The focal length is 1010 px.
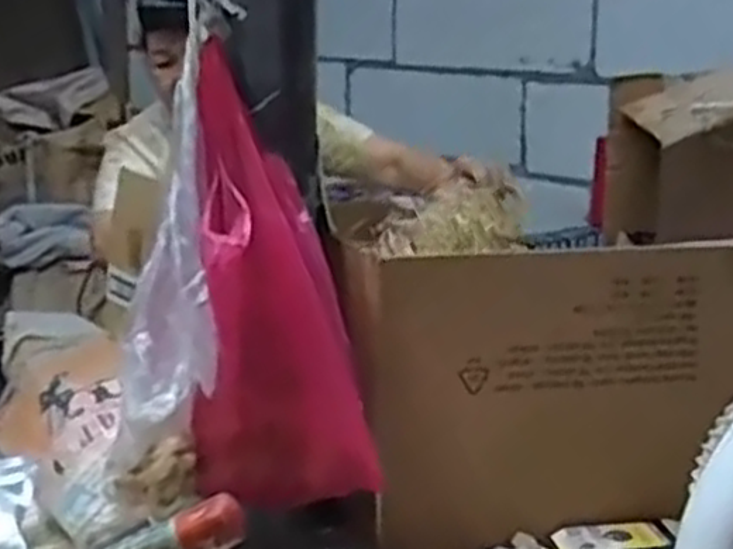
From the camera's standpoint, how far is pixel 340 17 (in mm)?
2577

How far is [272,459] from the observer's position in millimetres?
721

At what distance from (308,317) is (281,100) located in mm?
167

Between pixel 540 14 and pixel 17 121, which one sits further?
pixel 17 121

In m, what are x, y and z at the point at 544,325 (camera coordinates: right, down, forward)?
(0.143, 0.041, 0.806)

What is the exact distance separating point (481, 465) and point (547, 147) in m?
1.529

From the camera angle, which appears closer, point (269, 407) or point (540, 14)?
point (269, 407)

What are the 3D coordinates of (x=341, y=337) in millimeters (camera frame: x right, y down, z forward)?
(-18, 45, 728)

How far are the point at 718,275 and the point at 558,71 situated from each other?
138.4cm

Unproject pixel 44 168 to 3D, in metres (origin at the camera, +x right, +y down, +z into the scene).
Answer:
(-0.864, -0.285, 2.740)

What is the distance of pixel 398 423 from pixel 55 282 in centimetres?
208.6

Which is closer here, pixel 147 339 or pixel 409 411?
pixel 147 339

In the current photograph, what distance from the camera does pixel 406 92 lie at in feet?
8.270

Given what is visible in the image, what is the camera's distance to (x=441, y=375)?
804mm

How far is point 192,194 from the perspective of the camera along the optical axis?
70.4cm

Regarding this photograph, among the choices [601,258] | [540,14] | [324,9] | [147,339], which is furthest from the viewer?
[324,9]

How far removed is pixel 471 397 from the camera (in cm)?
81.1

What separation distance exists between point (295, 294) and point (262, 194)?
0.243ft

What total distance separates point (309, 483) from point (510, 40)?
66.17 inches

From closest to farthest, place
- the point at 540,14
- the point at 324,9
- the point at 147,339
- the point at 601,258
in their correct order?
the point at 147,339 < the point at 601,258 < the point at 540,14 < the point at 324,9

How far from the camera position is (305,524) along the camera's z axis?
0.838m

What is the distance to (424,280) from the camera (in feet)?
2.572

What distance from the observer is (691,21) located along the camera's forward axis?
6.331 ft
